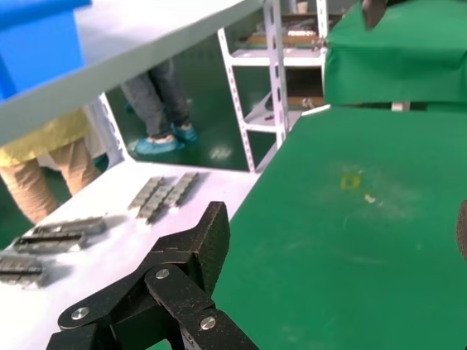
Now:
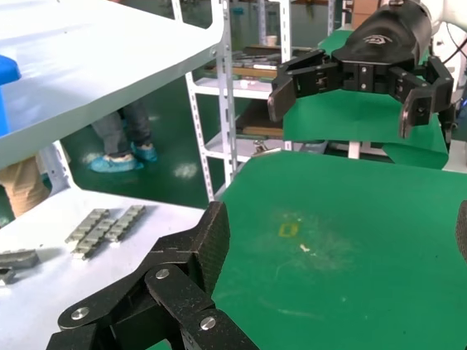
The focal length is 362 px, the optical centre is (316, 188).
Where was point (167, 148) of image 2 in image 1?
[205, 127]
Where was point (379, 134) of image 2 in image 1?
[425, 92]
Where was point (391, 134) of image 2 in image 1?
[437, 91]
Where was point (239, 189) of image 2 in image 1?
[293, 146]
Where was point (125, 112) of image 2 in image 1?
[163, 94]
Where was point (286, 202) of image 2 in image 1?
[344, 156]
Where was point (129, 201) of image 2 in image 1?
[182, 169]
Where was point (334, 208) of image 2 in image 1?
[394, 159]
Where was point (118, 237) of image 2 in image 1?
[177, 203]
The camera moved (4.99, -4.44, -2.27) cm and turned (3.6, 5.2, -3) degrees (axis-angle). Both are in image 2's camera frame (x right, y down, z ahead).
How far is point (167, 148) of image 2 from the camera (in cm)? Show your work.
Match in image 1: (205, 127)
Lens distortion: small
Corrected for the turn = (205, 127) rotated by (-3.6, -5.2, 3) degrees = (172, 142)
Disparity in y = 142 - 148 = -6 px, too small to triangulate
Depth ≈ 270.2 cm
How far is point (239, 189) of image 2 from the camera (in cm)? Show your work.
Match in image 1: (293, 146)
Lens distortion: small
Corrected for the turn = (293, 146) rotated by (-3.6, -5.2, 3) degrees = (262, 167)
Disparity in x = 262 - 239 = 23 px
Pixels from centre = 262 - 316 = -54 px
Depth = (focal length · move right - pixels from centre · move ahead) / disparity = (362 · 4.99 - (-54) · (-2.27)) / 23 = (1806.38 - 122.58) / 23 = 1683.8 / 23 = 73.2 cm
